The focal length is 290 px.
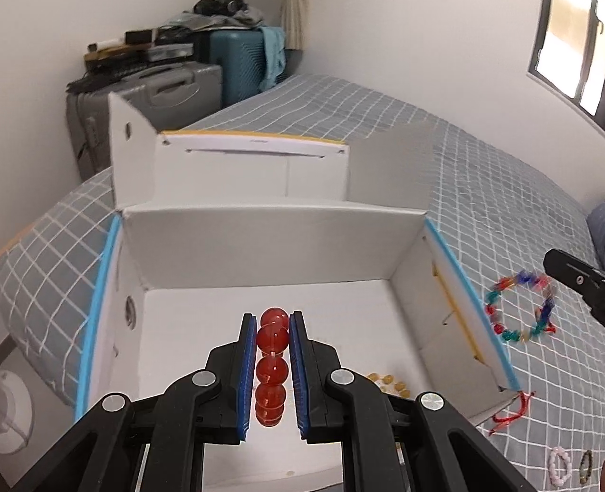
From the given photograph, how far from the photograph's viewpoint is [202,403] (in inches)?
2.57

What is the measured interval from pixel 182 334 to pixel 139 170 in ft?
0.681

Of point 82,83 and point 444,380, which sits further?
point 82,83

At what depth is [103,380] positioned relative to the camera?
154mm

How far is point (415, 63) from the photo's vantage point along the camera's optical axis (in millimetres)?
994

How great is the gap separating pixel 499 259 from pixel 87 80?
1.086 m

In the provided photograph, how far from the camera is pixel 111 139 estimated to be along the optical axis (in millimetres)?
216

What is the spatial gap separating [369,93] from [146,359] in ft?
3.967

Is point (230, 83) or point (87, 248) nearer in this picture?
point (87, 248)

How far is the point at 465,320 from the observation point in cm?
26.5

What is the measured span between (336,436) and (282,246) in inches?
10.17

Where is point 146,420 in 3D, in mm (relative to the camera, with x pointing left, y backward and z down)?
(40, -58, 46)

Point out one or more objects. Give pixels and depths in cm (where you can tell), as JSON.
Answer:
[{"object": "pink ring", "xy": [559, 464]}, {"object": "red bead bracelet", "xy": [272, 368]}, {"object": "open white box", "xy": [273, 237], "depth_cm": 30.3}]

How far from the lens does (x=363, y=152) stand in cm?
49.3

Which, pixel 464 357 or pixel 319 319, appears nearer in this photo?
pixel 464 357

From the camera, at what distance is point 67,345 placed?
0.795 ft

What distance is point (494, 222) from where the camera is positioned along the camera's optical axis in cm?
66.1

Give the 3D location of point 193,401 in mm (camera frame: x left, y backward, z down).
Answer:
(26, -62, 39)
